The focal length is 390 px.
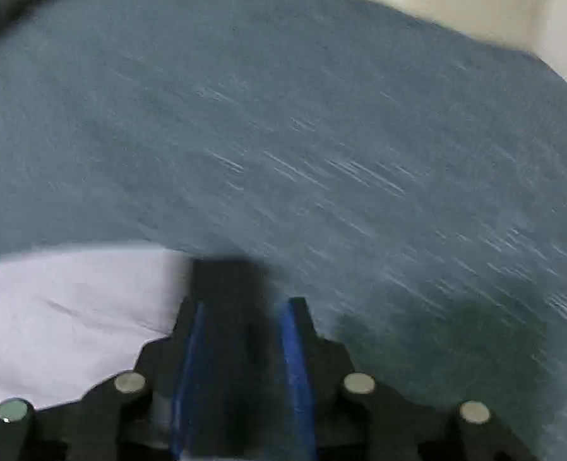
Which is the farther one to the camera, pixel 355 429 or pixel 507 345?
pixel 507 345

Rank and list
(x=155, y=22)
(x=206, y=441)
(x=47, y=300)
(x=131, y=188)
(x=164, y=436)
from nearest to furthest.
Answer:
(x=164, y=436) < (x=206, y=441) < (x=47, y=300) < (x=131, y=188) < (x=155, y=22)

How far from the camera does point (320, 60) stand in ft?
1.07

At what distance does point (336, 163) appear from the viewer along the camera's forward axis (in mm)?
269

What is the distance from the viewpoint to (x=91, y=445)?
60mm

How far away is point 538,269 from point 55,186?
1.296ft

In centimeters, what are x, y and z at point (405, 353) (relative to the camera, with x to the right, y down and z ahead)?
(6.9, 6.9, 20.3)

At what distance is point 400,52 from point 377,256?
0.20 m

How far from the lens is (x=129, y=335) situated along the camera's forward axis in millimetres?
221

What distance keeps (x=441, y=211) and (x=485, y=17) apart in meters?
0.17

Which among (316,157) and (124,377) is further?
(316,157)

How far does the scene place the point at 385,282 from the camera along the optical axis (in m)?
0.23

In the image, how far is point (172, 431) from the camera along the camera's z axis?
0.237 ft

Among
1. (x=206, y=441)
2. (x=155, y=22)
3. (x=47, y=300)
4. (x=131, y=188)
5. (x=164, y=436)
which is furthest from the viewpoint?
(x=155, y=22)

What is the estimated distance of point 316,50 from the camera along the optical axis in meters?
0.34

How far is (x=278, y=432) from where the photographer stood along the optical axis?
7.37 inches

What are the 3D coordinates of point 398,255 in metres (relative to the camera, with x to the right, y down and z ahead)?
(0.072, 0.016, 0.234)

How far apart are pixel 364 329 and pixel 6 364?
0.817ft

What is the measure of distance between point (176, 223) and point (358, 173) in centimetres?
13.1

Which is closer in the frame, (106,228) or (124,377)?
(124,377)

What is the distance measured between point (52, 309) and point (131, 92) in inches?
9.43

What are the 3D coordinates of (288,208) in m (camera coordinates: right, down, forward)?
(0.003, -0.014, 0.256)

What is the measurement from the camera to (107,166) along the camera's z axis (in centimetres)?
31.1
